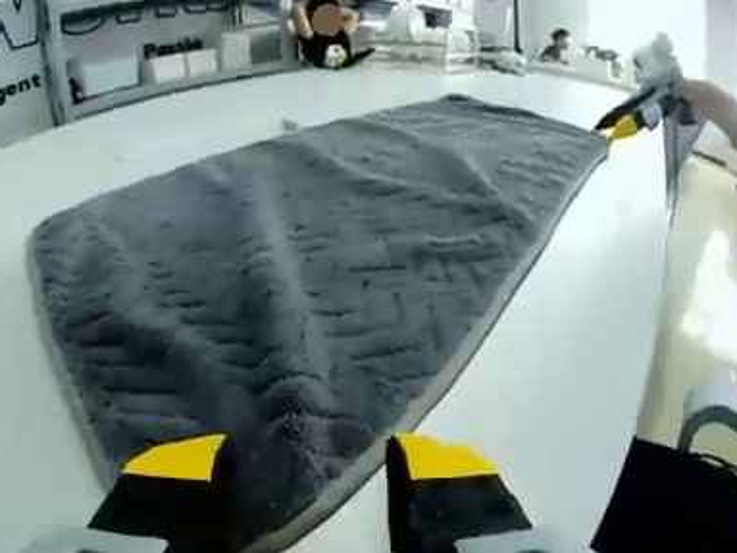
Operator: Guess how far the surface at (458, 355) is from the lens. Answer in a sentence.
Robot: By my estimate, the surface at (458, 355) is 17.5 cm from the camera.
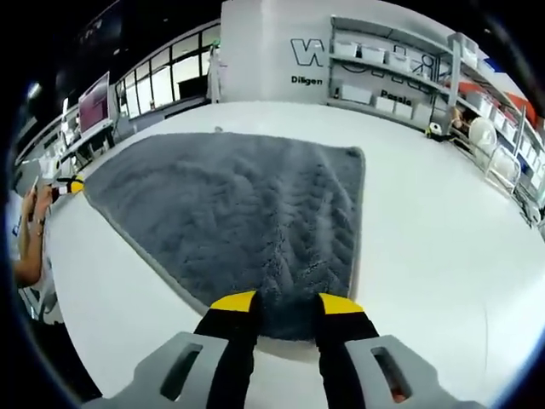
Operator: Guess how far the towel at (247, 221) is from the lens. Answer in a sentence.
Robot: By my estimate, the towel at (247, 221) is 17.5 cm from the camera.
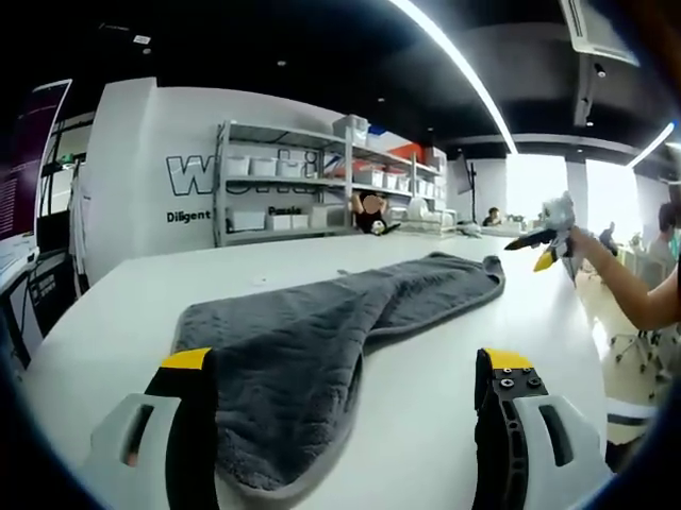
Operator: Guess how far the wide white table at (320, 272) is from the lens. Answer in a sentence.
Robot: By my estimate, the wide white table at (320, 272) is 54.0 cm from the camera.
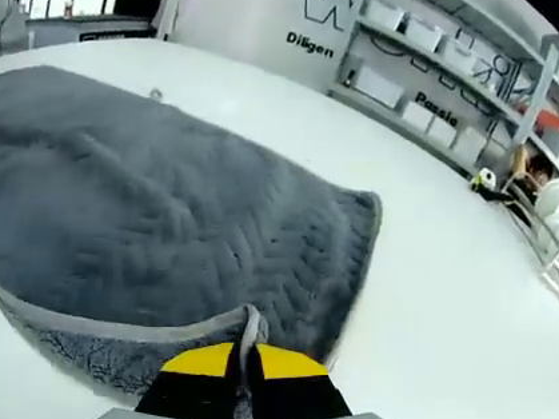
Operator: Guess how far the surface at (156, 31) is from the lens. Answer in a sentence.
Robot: By my estimate, the surface at (156, 31) is 211.6 cm from the camera.
